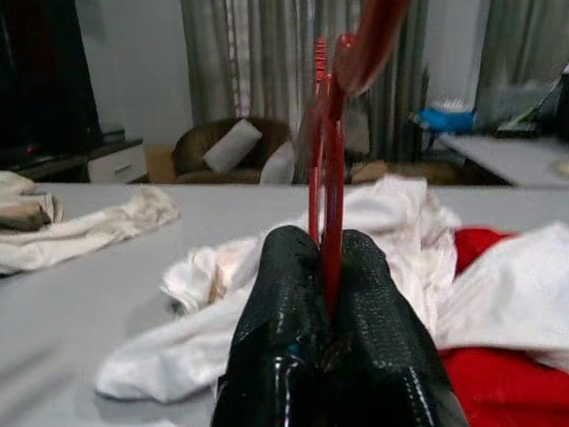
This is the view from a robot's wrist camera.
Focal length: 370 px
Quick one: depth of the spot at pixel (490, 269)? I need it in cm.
Approximately 36.7 cm

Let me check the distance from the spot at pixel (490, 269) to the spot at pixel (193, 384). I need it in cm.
Approximately 29.4 cm

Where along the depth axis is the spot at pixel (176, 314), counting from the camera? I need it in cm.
Approximately 42.0 cm

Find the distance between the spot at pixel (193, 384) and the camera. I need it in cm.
Approximately 29.7 cm

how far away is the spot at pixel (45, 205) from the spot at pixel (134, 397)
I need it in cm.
Approximately 57.0 cm

